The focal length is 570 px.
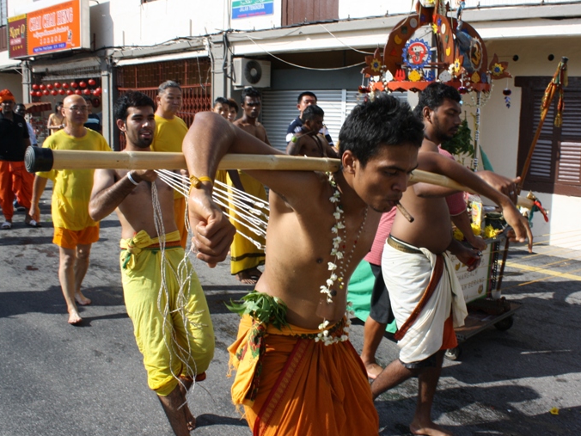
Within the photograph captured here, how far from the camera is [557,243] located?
8657mm

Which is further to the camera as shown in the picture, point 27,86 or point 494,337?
point 27,86

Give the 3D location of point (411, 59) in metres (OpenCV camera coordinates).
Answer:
(1.21, -1.58, 5.74)

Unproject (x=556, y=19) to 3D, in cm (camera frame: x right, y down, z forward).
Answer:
(350, -261, 756)

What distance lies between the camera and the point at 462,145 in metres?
5.29

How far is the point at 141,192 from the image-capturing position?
353 centimetres

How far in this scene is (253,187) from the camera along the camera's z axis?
6.50m

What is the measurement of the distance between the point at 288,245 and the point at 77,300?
4.01m

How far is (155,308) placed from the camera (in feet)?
10.6

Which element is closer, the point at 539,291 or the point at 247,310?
the point at 247,310

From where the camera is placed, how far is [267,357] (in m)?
2.37

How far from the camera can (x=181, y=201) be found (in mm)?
5161

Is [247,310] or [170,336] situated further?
[170,336]

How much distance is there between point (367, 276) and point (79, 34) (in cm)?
1439

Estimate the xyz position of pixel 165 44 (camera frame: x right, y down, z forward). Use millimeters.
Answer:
(-3071, -4263, 14059)

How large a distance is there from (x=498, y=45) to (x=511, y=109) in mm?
1013

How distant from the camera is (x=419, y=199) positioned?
346 cm

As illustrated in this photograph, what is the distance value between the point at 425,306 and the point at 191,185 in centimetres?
215

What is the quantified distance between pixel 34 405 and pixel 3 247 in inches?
195

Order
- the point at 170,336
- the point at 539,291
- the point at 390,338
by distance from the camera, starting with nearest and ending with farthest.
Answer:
the point at 170,336, the point at 390,338, the point at 539,291

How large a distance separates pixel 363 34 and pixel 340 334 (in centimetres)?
822

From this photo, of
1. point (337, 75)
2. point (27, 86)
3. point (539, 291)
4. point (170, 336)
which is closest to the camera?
point (170, 336)

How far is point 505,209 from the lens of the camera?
9.03ft
